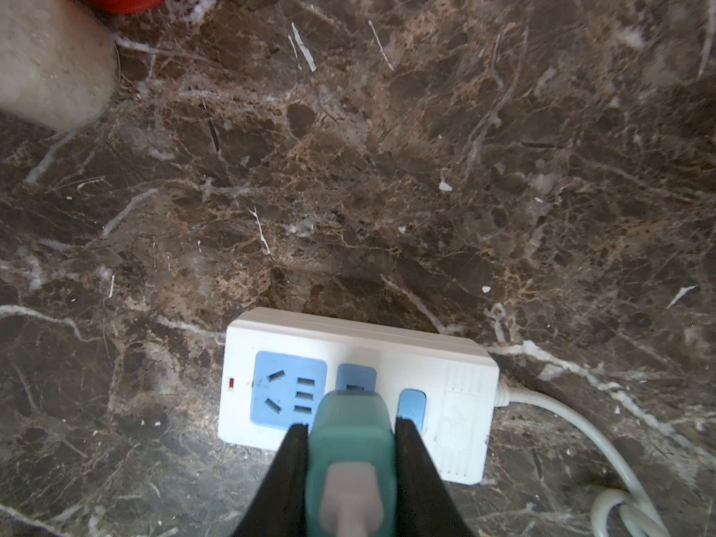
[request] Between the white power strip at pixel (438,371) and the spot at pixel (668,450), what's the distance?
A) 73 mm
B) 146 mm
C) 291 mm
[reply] B)
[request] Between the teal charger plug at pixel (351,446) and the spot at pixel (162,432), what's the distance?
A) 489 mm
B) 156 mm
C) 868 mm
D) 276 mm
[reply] B)
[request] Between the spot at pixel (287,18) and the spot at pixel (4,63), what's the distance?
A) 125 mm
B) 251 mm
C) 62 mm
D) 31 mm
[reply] A)
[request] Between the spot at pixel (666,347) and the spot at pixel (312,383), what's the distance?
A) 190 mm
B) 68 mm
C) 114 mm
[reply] A)
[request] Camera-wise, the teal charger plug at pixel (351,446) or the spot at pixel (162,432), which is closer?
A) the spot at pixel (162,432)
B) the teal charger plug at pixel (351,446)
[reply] B)
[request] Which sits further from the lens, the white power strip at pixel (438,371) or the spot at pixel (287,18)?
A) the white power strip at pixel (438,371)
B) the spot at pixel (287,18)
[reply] B)
